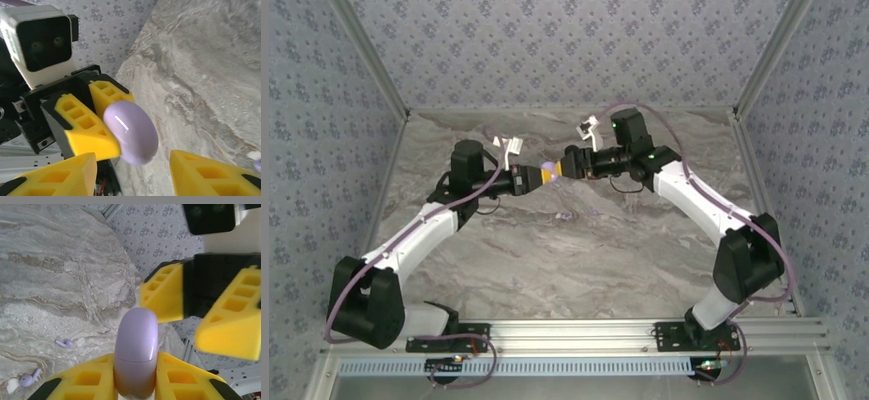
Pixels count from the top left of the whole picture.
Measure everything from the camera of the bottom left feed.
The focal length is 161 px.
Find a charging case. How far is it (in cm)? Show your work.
Position in the image: (136, 334)
Opposite edges: (114, 351), (157, 354)
Size in the image = √((157 − 114)² + (354 − 351)²) = 43 px
Actual size ≈ 1.9 cm
Distance from the camera = focal length × actual size ÷ size in the image = 161 × 1.9 ÷ 43 = 7.1 cm
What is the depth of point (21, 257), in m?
0.33
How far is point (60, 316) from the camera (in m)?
0.34
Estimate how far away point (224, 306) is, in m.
0.10
